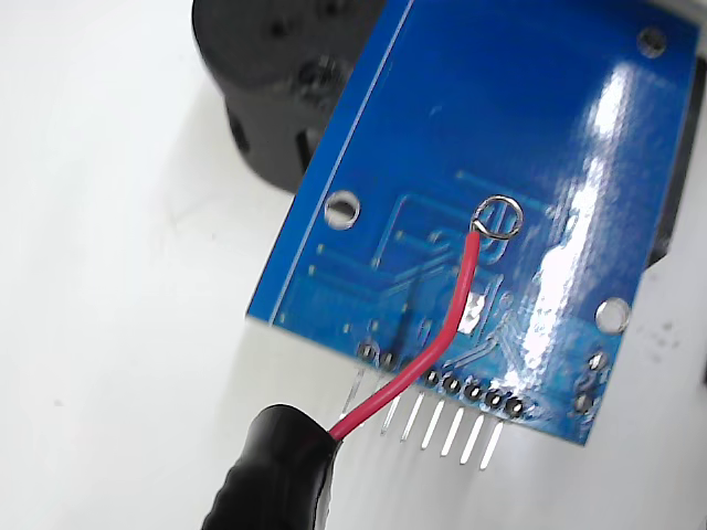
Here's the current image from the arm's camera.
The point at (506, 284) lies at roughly 6.9 inches from the camera.
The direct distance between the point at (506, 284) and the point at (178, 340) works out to 5.0 inches.
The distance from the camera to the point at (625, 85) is 7.5 inches.
